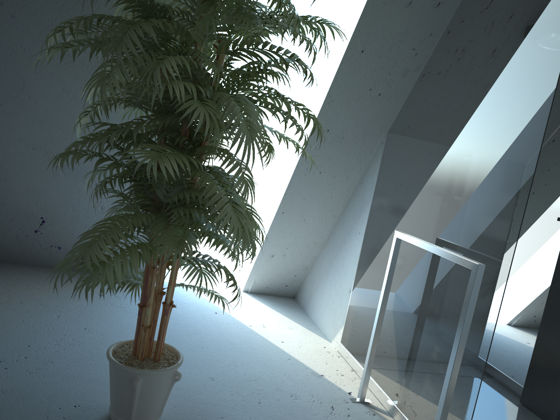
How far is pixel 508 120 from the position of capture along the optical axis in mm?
1870

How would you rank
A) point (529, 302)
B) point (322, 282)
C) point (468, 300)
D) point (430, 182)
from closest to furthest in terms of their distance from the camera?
point (468, 300)
point (430, 182)
point (529, 302)
point (322, 282)

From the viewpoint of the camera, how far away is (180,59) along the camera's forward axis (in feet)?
4.83

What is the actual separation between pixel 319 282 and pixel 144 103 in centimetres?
217

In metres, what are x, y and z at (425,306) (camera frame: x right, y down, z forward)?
(0.66, 0.44, 2.19)

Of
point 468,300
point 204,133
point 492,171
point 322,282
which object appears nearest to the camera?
point 204,133

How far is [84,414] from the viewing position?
1.83 metres

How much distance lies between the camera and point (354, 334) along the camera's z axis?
111 inches

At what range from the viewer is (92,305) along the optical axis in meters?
2.93

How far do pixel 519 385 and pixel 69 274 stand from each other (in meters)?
2.61

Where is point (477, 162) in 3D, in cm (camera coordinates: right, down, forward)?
(82, -20, 201)

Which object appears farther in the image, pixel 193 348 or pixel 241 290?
pixel 241 290

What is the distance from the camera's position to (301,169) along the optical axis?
301cm

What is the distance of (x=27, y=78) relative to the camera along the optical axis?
2457 mm

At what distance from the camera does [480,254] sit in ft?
6.23

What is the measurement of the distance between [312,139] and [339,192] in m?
0.48

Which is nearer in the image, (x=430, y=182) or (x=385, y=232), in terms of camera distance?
(x=430, y=182)

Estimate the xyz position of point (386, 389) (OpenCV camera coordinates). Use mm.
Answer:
(526, 881, 2385)

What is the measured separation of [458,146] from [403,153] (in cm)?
48

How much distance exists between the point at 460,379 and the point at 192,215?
121 cm

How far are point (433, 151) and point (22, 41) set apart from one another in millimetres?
2043

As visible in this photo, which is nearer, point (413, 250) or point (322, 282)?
point (413, 250)

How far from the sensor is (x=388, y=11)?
2.35 meters
